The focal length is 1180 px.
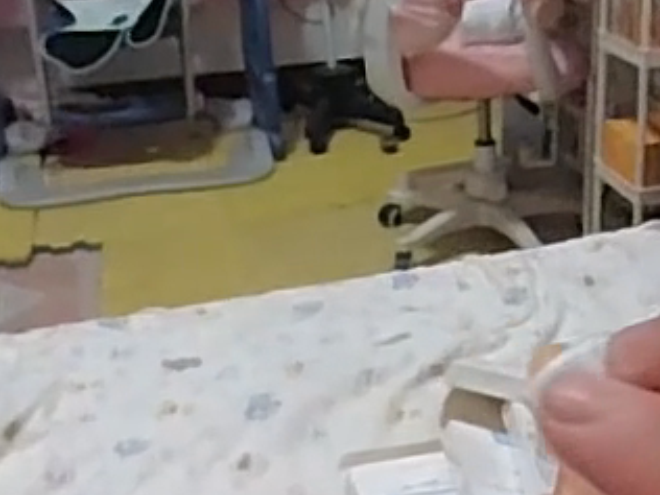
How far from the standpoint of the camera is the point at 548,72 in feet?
7.618

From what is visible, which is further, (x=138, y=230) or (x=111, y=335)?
(x=138, y=230)

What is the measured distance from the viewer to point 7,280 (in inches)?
101.31

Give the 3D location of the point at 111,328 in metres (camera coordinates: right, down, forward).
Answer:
(-0.241, 0.090, 1.320)

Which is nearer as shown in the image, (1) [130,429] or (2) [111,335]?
(1) [130,429]

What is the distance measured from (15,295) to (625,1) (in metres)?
1.398

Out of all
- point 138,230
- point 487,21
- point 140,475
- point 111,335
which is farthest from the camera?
point 138,230

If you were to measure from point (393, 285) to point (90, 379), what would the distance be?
0.377 metres

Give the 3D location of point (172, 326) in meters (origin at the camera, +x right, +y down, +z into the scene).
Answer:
(-0.178, 0.089, 1.346)

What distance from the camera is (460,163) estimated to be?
262.4 centimetres

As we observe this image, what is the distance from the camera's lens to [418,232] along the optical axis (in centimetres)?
263.9

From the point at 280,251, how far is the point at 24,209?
67.6cm

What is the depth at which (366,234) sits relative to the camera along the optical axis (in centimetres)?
270.5

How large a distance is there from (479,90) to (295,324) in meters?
1.133

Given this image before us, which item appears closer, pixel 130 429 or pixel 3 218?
pixel 130 429

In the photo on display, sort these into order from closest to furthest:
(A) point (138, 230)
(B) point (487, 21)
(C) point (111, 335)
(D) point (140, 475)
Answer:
(D) point (140, 475) → (C) point (111, 335) → (B) point (487, 21) → (A) point (138, 230)

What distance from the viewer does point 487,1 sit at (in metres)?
2.490

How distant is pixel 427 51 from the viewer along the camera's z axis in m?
2.318

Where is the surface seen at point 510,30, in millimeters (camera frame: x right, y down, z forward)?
(382, -460, 2459)

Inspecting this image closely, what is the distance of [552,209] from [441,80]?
452 mm

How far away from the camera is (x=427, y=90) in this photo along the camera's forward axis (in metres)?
2.359

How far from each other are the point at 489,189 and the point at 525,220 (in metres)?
0.127

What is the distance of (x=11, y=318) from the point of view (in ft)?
8.236
